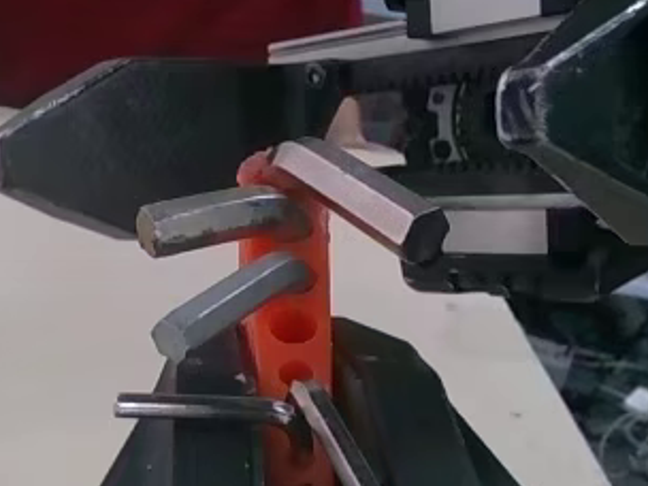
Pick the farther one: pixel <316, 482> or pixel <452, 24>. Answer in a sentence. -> The farther one is pixel <452, 24>.
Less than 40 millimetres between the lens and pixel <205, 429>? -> No
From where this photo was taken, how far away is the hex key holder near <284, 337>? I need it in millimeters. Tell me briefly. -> About 84 millimetres.
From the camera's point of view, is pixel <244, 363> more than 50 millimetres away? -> Yes
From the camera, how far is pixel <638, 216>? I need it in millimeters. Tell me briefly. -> Depth: 82 millimetres.
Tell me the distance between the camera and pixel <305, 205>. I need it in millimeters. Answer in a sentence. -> Its depth is about 85 millimetres.
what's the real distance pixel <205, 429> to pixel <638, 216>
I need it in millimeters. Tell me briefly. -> Close to 44 millimetres.
